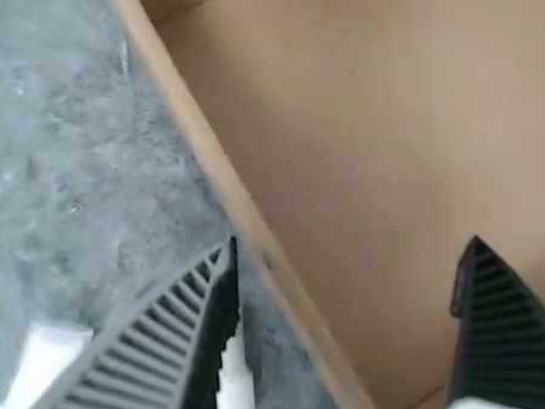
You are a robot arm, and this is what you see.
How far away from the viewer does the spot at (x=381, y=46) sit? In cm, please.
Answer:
19.8 centimetres
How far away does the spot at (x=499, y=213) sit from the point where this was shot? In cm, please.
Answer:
18.8 centimetres
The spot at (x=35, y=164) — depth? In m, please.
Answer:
0.181 metres
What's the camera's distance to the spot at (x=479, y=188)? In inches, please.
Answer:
7.5 inches
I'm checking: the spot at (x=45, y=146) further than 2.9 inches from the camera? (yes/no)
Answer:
Yes
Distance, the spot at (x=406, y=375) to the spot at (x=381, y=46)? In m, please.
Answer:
0.116 metres
